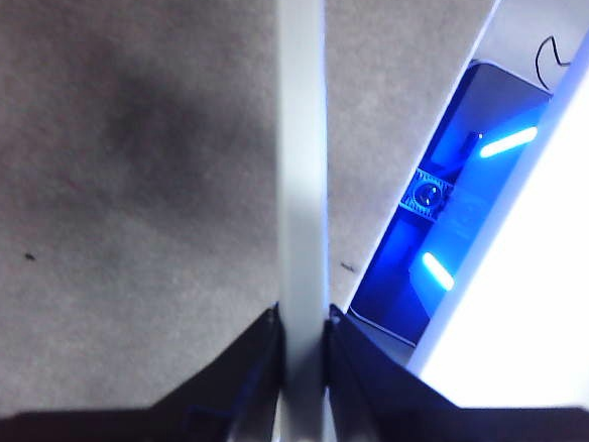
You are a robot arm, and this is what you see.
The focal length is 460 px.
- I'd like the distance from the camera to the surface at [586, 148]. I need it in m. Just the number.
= 0.225
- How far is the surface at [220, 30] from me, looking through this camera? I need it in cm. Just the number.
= 21.9
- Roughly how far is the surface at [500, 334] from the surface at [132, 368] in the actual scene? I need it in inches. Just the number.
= 7.5
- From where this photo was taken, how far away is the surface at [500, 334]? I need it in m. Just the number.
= 0.235
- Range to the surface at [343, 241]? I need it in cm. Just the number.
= 22.7
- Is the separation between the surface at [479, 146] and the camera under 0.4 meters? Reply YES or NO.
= NO
